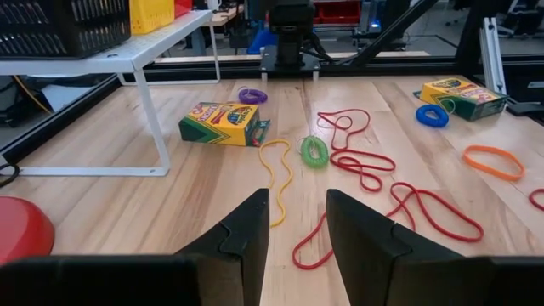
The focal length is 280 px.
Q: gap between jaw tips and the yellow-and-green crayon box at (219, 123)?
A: Roughly 28.2 cm.
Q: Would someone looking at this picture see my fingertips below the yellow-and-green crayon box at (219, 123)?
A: Yes.
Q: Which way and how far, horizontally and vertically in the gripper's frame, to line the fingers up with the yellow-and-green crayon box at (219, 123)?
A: Left by 8.4 cm, down by 3.1 cm.
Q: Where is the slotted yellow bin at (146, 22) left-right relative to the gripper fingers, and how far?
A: Left by 16.4 cm.
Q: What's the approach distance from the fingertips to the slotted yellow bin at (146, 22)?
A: Roughly 26.6 cm.
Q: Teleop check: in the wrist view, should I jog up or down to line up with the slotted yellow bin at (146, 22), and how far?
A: Up by 9.4 cm.
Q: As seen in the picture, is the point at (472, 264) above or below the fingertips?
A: Below.
